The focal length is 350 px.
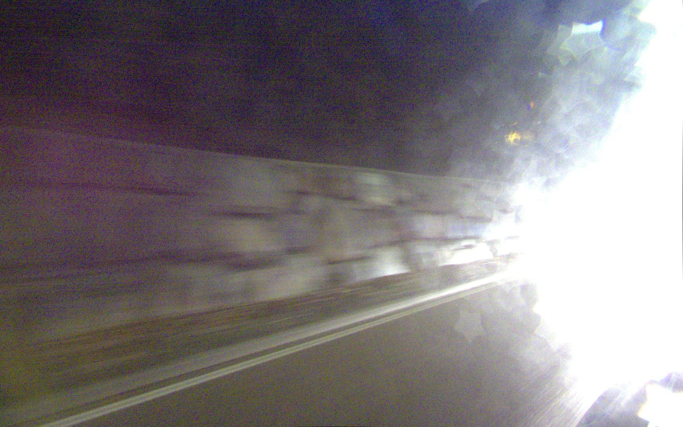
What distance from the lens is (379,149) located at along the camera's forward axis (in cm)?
1336

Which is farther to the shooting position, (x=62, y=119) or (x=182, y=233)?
(x=62, y=119)

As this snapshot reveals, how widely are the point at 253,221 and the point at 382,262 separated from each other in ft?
9.28

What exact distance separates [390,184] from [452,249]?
244 cm

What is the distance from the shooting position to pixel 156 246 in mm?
4278

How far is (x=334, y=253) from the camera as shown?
6124 millimetres

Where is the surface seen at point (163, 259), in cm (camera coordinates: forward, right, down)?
(437, -215, 60)

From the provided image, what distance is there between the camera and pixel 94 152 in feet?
13.0

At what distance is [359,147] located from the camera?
12.6 metres

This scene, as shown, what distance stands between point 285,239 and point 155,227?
6.14ft

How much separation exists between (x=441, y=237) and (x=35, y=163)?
24.9 ft

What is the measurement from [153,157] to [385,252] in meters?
4.39

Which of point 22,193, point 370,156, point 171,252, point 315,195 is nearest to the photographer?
point 22,193

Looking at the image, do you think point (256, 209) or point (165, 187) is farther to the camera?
point (256, 209)

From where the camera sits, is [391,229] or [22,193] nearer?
[22,193]

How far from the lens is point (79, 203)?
12.6ft

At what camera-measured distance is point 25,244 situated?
11.4 feet

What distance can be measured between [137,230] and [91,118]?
4.26 metres

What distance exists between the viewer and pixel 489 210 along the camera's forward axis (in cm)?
1037

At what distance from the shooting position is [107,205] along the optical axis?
401 centimetres

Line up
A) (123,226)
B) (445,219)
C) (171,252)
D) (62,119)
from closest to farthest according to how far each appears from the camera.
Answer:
1. (123,226)
2. (171,252)
3. (62,119)
4. (445,219)

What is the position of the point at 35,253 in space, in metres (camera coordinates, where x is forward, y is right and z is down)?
(3.51, -3.00, 0.42)

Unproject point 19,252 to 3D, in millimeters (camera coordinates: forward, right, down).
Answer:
(3412, -3068, 402)
